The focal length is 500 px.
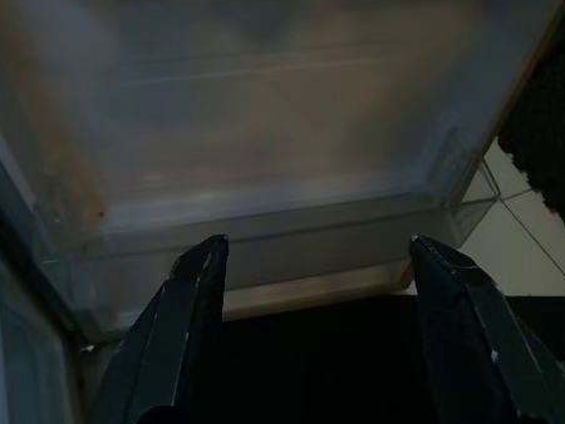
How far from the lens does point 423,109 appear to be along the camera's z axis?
1.682 ft

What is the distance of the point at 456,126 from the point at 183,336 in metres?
0.504

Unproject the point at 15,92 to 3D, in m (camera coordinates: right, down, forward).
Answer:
(-0.199, -0.089, 0.368)

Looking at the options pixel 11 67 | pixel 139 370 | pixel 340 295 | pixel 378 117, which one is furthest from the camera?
pixel 340 295

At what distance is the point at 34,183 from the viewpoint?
1.335 feet

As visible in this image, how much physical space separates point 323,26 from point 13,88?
0.244m

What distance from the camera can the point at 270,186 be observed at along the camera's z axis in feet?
1.799

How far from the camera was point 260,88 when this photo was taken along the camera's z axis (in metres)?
0.442

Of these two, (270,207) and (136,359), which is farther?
(270,207)

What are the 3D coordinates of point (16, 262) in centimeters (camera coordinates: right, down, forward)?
(-28.4, 5.4, 53.3)

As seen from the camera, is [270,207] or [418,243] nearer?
[418,243]

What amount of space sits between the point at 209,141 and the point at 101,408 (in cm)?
42.1

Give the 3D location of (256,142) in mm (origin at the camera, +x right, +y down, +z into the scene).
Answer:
(-26, -69, 493)

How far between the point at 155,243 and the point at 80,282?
81 mm

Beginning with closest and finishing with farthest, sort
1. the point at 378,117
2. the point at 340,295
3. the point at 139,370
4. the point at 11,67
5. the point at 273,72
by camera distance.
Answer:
the point at 139,370 → the point at 11,67 → the point at 273,72 → the point at 378,117 → the point at 340,295

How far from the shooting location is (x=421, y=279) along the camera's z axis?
108mm

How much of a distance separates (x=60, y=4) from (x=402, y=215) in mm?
373

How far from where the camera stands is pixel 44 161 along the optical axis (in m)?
0.423

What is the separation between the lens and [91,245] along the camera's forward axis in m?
0.500

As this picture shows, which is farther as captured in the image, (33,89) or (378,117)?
(378,117)

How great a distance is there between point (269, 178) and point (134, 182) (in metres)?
0.139

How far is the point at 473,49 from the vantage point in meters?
0.465

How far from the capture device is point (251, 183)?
0.540 metres
